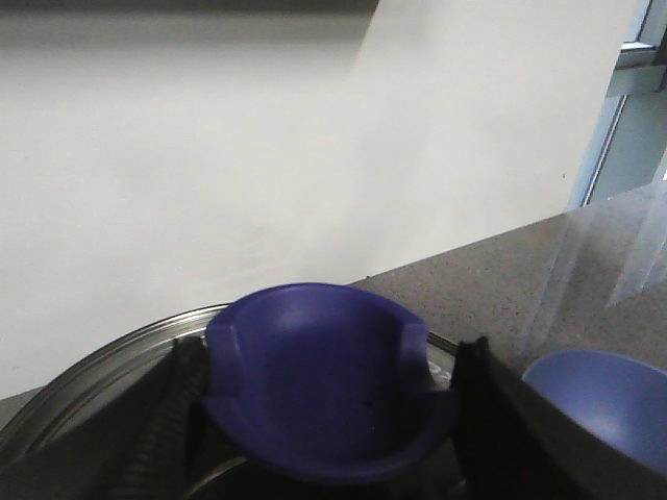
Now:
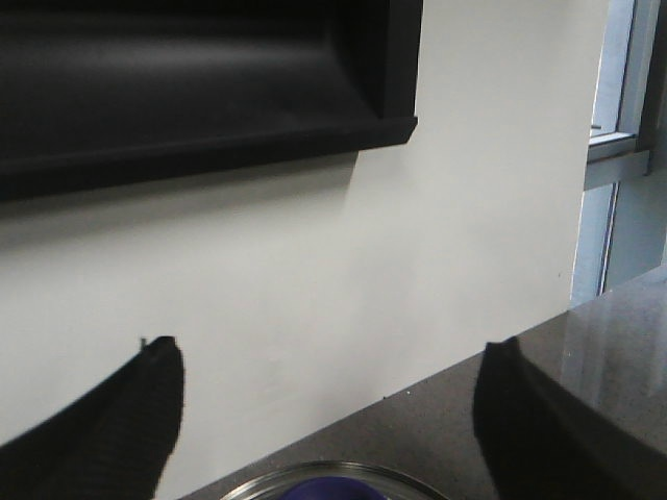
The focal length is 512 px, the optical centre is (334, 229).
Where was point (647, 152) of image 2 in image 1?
[663, 67]
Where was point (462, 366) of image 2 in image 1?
[450, 255]
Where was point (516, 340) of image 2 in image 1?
[507, 236]
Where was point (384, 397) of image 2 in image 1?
[367, 276]
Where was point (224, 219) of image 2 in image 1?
[219, 56]
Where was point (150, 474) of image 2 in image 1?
on the gripper
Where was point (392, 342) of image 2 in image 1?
[385, 223]
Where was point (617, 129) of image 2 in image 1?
[638, 39]
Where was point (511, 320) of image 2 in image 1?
[506, 216]
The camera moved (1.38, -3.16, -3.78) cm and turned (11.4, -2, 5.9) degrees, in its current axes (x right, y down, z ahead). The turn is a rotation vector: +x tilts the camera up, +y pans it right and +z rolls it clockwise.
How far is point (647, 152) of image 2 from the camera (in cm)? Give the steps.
Match in image 1: (663, 67)
Lens distortion: small
With the camera's turn undone = (663, 67) rotated by (-11.4, 2, -5.9) degrees = (659, 139)
Parallax in y = 139 - 152 = -13 px
Pixels from centre = 139 - 229 = -90 px
Depth = (focal length * move down - pixels from centre * move ahead) / parallax = (512 * (-3.16) - (-90) * (-3.78)) / (-13) = (-1617.92 - 340.2) / (-13) = -1958.12 / (-13) = 150.6 cm
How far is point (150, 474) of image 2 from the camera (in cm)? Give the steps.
Match in image 1: it moves with the camera, so can't triangulate
Depth by eye ≈ 9.6 cm
